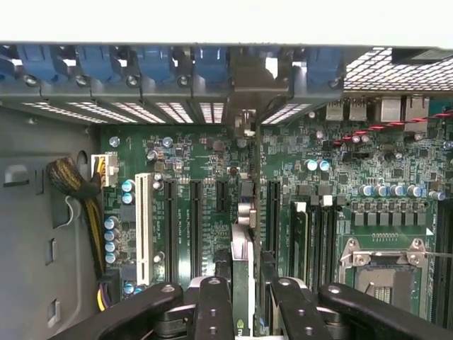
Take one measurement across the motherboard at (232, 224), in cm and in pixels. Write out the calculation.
Real span ≈ 27.3 cm
Edges: (104, 236), (437, 206)
Span in pixels = √((437 - 104)² + (236 - 206)²) = 334 px
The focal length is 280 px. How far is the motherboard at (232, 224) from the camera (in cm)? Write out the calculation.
Distance = focal length × real span / span in pixels = 280 × 27.3 / 334 = 22.9 cm
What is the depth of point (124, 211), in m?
0.22
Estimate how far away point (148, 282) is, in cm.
21.3
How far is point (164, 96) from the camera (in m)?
0.12
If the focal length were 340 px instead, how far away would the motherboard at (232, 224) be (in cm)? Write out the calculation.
Distance = focal length × real span / span in pixels = 340 × 27.3 / 334 = 27.8 cm
